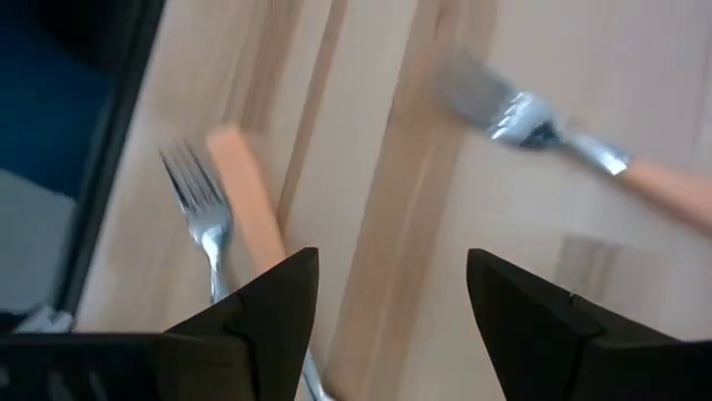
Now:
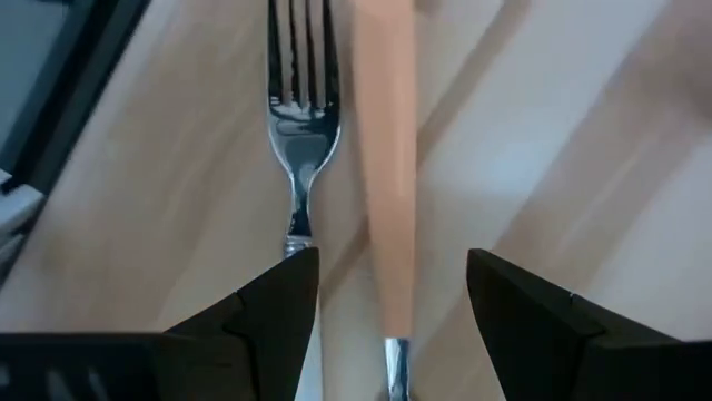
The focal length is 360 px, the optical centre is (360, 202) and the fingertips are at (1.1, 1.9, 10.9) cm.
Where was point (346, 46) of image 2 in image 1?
[216, 177]
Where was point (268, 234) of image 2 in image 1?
[202, 295]
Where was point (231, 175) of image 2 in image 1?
[174, 266]
